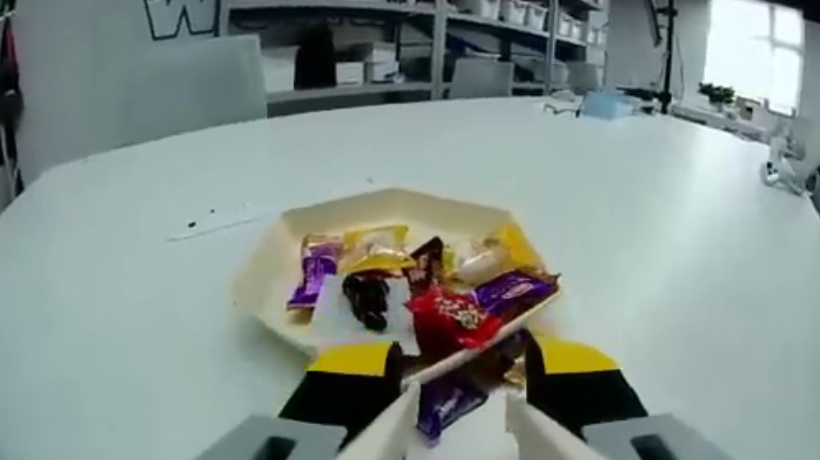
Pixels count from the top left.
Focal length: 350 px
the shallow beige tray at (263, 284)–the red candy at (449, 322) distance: 13.0 cm
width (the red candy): 3.3 cm
